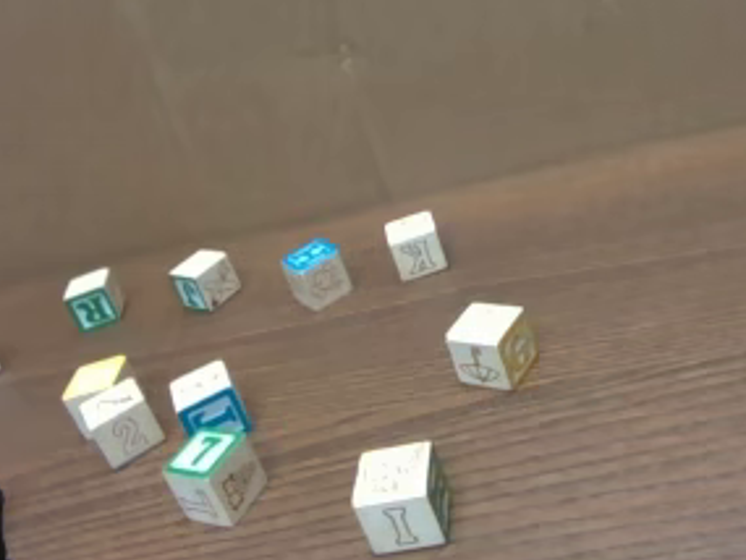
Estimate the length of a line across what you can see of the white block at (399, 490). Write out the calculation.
Physical size: about 3.8 cm
Edges: (392, 449), (409, 547)
Size in pixels = sqrt((409 - 392)^2 + (547 - 449)^2) = 99 px
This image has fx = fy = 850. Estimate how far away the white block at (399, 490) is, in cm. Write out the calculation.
Depth = focal length * physical size / size in pixels = 850 * 3.8 / 99 = 32.6 cm
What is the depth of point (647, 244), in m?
0.497
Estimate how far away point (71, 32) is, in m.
0.639
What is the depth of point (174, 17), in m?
0.622
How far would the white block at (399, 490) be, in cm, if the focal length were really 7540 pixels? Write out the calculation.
Depth = focal length * physical size / size in pixels = 7540 * 3.8 / 99 = 289.4 cm
